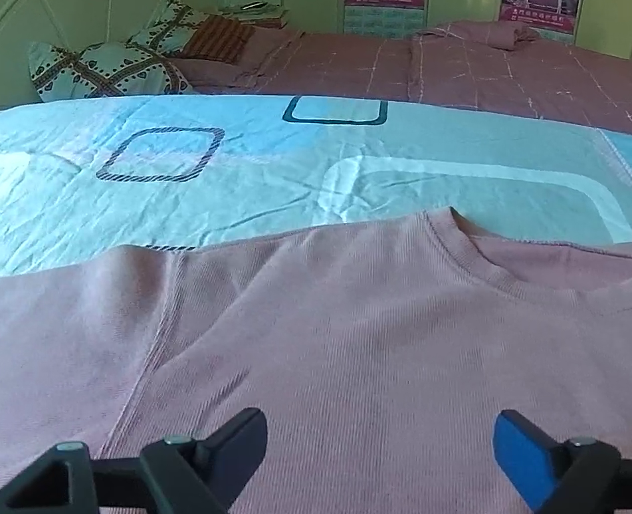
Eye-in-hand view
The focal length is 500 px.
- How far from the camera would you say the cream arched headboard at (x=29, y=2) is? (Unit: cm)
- ~94.6 cm.
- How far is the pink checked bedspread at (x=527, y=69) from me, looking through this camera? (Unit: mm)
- ~1359 mm.
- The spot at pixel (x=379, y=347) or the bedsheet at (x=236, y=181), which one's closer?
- The spot at pixel (x=379, y=347).
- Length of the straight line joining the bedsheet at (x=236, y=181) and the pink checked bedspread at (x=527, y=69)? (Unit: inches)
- ~51.1 in.
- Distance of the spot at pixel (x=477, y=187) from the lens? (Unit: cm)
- ~39.0 cm.
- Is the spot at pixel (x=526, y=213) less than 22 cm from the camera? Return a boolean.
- False
